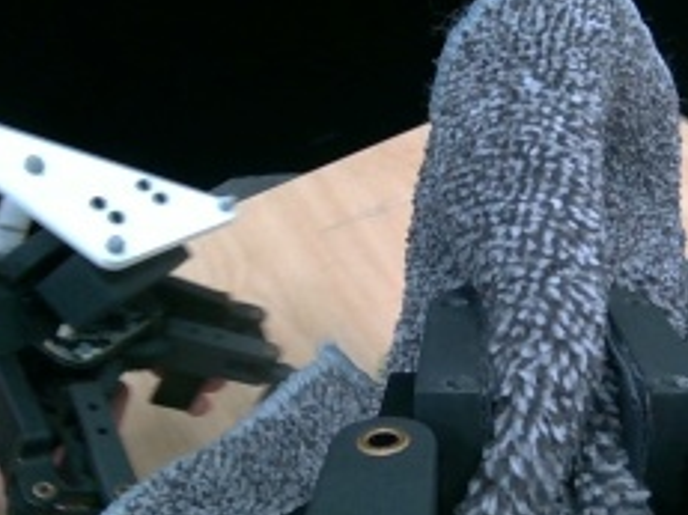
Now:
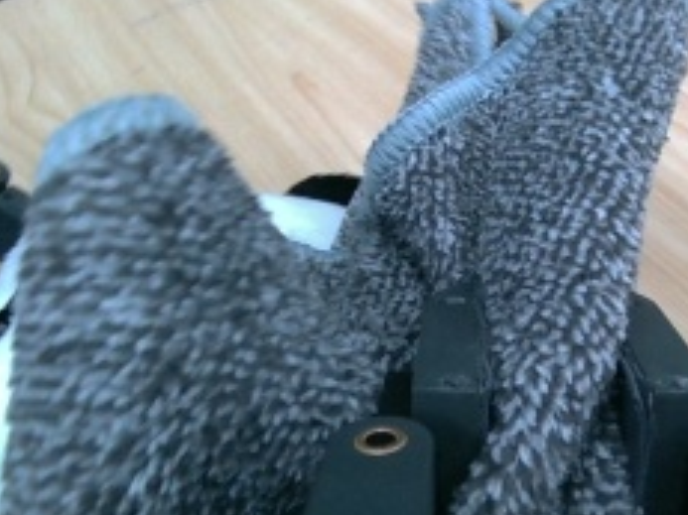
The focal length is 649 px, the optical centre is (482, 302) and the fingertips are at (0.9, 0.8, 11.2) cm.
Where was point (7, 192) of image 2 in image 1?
[278, 364]
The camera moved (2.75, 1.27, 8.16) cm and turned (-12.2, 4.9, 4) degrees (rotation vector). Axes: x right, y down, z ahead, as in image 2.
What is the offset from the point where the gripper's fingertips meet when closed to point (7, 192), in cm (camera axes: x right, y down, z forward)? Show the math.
Same point in image 1: (278, 364)
Lens distortion: small
Corrected for the turn = (278, 364) rotated by (12.2, -4.9, -4) degrees = (215, 242)
Disparity in x = 215 − 7 = 208 px
Pixels from centre = 215 − 482 = -267 px
Depth = (focal length × move right − pixels from centre × move ahead) / disparity = (649 × 2.75 − (-267) × 8.16) / 208 = (1784.75 − (-2178.72)) / 208 = 3963.47 / 208 = 19.1 cm
Right of the camera ≈ -14.2 cm
Down from the camera ≈ -3.3 cm
Offset = (right, down, depth) − fingertips = (-14.2, -3.3, 19.1) − (0.9, 0.8, 11.2) = (-15.1, -4.1, 7.9) cm
Would closing now pinch that exact spot? no
